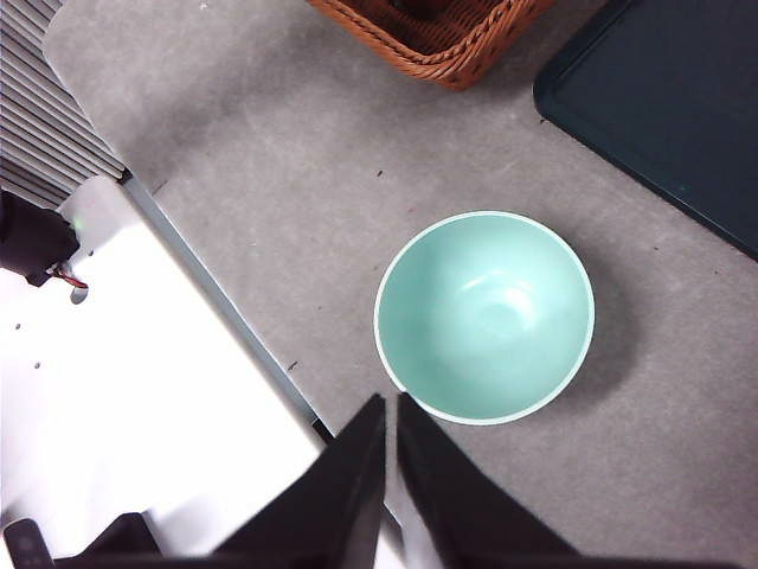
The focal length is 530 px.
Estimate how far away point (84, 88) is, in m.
0.559
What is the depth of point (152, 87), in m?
0.525
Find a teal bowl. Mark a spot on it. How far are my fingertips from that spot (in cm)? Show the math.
Where the fingertips would meet: at (392, 411), depth ~ 12.3 cm
Teal bowl: at (486, 305), depth ~ 34.5 cm
Ahead = object depth - fingertip depth = 34.5 - 12.3 = 22.2 cm
Right of the fingertips ~ 6.2 cm
Down from the fingertips ~ -1.5 cm
Straight-line distance = sqrt(ahead**2 + right**2 + down**2) = sqrt(22.2**2 + 6.2**2 + (-1.5)**2) = 23.1 cm
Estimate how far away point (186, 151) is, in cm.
48.1
